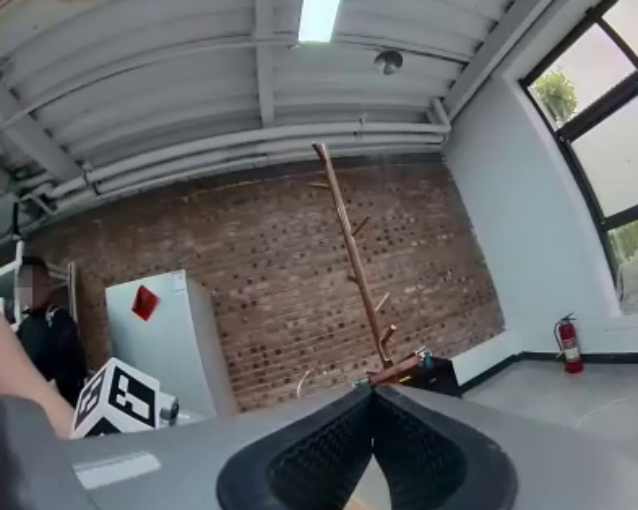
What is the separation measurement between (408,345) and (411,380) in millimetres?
499

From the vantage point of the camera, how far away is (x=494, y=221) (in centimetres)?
197.2

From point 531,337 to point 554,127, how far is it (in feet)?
6.374

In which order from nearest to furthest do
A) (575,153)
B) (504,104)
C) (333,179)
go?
(333,179) → (575,153) → (504,104)

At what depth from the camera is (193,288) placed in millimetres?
1448

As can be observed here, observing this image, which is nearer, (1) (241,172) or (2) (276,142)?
(2) (276,142)

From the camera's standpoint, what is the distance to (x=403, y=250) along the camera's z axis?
210.4cm

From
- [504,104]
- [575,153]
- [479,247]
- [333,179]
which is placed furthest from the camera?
[479,247]

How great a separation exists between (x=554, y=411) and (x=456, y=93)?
2.805 m

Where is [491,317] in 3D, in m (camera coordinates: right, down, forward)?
(1.691, 0.634, 2.002)

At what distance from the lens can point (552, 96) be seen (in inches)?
49.17

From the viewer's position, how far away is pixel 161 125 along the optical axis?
5.907 ft

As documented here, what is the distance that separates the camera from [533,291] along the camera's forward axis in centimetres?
164.4

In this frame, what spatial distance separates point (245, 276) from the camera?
192.8cm

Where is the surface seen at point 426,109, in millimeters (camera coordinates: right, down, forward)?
(1094, -1604, 2261)

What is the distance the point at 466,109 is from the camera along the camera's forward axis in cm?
197.2

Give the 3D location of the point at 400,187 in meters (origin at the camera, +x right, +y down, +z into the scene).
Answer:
(0.786, -0.679, 2.286)

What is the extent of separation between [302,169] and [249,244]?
32.79 inches

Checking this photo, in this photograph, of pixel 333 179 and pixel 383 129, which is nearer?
pixel 333 179

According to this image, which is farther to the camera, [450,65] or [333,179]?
[450,65]

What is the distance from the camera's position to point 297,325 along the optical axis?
1865 mm

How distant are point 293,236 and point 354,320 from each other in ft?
2.801

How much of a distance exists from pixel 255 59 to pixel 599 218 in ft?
9.259
